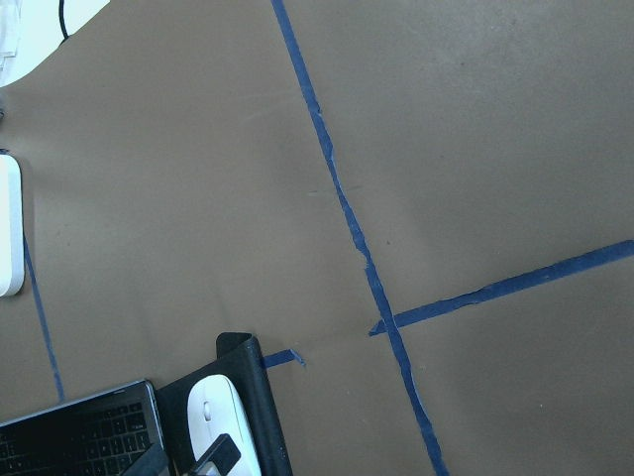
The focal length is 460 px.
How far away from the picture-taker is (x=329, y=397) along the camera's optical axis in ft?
1.211

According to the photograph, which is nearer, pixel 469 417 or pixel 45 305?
pixel 469 417

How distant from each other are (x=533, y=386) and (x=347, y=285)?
0.482 ft

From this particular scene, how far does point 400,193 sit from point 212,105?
0.651ft

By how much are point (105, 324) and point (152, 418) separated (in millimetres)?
113

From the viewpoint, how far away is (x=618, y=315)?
284 millimetres

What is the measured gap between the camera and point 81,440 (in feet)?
1.598

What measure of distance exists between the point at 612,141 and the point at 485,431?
20.9cm

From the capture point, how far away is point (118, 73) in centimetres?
47.6

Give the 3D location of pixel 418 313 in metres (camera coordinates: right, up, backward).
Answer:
(0.074, -0.057, -0.338)

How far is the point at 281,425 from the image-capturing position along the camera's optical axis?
0.388 metres

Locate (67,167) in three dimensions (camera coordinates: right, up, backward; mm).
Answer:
(-279, 77, -511)

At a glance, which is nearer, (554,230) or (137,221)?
(554,230)

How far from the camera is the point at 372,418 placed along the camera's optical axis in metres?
0.353

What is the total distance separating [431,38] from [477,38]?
3.3cm

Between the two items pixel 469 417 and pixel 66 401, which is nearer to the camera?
pixel 469 417

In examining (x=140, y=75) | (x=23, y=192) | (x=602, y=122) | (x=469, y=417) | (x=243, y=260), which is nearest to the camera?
(x=602, y=122)

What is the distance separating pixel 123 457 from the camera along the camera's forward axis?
1.503 feet

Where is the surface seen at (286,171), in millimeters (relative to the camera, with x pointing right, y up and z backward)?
(-27, 55, -387)

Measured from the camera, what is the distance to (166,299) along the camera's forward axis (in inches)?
17.55

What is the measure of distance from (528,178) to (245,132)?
235mm

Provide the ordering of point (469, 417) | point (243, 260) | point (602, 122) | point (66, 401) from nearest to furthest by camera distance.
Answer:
point (602, 122) → point (469, 417) → point (243, 260) → point (66, 401)

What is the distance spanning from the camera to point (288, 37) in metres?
0.387
